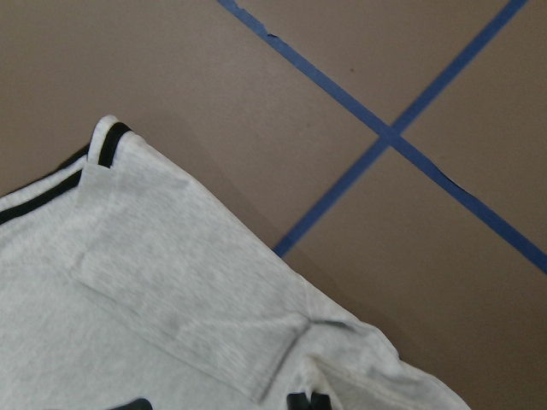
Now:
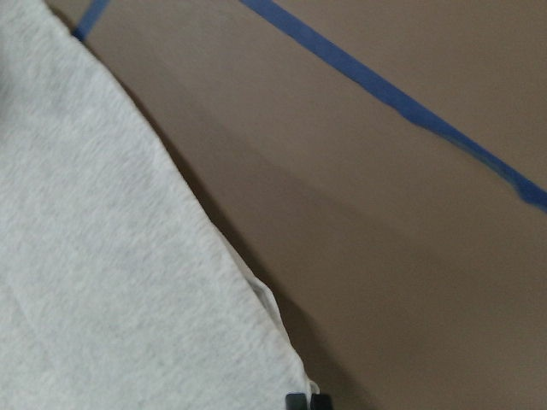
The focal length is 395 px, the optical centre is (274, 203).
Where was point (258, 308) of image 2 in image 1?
out of view
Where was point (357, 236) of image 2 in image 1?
out of view
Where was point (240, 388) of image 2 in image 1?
out of view
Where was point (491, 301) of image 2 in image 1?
out of view
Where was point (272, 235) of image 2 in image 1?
out of view
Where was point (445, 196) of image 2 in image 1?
out of view
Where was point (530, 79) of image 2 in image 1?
out of view
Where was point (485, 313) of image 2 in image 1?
out of view
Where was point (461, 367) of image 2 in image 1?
out of view
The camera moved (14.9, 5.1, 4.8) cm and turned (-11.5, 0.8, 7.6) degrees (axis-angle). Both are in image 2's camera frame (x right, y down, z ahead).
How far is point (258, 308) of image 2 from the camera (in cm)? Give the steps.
In image 1: out of view, so can't triangulate
Depth ≈ 19.3 cm
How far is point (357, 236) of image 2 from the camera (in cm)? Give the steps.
In image 1: out of view, so can't triangulate
Depth ≈ 20.5 cm
